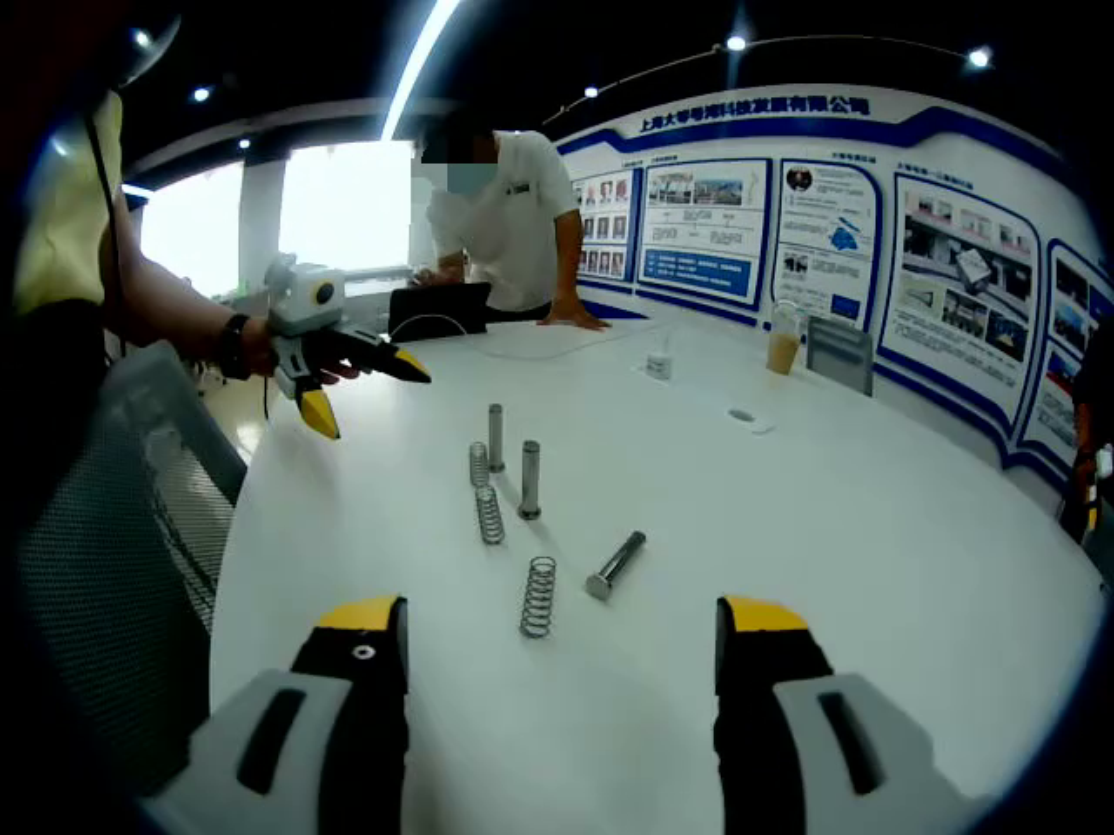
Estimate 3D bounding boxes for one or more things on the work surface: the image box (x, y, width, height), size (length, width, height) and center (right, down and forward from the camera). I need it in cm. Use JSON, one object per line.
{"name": "metal pin", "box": [585, 531, 61, 69], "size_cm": [5.7, 1.3, 1.6], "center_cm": [3.8, 9.1, 21.4]}

